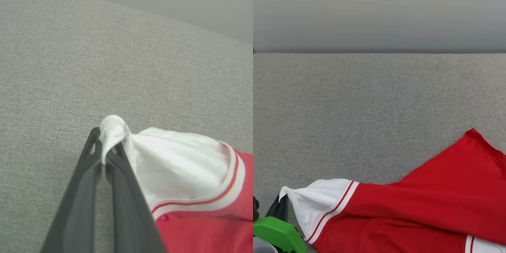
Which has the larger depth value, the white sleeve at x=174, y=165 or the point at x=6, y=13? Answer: the point at x=6, y=13
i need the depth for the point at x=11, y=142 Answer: about 14.2 centimetres
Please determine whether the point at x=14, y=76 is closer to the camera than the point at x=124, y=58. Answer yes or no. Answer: yes
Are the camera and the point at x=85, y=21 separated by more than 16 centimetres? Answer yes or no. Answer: yes
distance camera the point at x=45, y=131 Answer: about 15.7 centimetres
